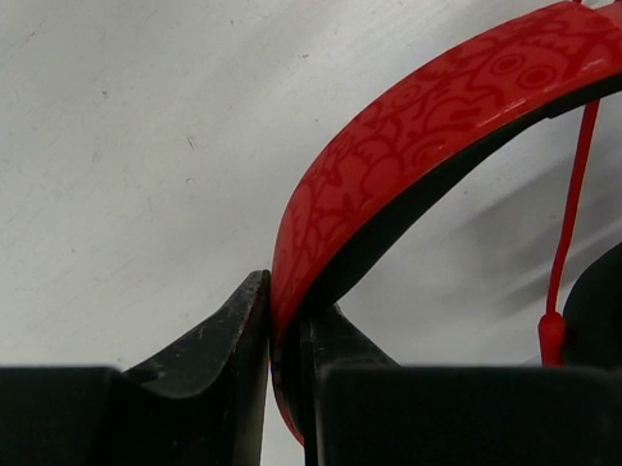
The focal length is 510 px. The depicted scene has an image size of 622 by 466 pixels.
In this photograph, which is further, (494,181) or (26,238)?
(26,238)

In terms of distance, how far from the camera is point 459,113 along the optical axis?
9.4cm

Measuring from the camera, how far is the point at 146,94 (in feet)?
0.759

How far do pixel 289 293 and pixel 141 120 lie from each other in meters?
0.160

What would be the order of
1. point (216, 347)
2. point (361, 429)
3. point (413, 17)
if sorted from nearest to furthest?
point (361, 429) < point (216, 347) < point (413, 17)

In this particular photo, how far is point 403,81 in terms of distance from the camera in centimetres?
11.1

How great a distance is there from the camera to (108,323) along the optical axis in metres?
0.287

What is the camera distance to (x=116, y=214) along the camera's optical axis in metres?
0.258

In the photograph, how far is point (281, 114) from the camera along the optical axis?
23.1cm

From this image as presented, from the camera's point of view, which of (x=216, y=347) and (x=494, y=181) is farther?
(x=494, y=181)

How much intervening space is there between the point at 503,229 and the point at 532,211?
0.052ft

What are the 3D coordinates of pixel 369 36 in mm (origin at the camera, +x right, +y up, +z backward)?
(25, 84, -215)

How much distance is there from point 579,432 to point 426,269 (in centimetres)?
22.8

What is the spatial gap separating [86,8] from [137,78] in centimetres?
3.6

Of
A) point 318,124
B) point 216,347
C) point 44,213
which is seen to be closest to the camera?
point 216,347

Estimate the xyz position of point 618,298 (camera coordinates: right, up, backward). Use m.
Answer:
(0.106, -0.023, -0.174)

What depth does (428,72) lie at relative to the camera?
0.105 metres

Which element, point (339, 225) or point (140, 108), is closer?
point (339, 225)

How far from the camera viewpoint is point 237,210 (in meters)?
0.252

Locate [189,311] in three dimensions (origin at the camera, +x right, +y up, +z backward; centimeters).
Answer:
(-6.8, -4.4, -28.0)

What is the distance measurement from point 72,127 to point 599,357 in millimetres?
243

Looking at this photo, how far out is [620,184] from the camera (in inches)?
9.21

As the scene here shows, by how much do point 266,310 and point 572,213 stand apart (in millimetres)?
178
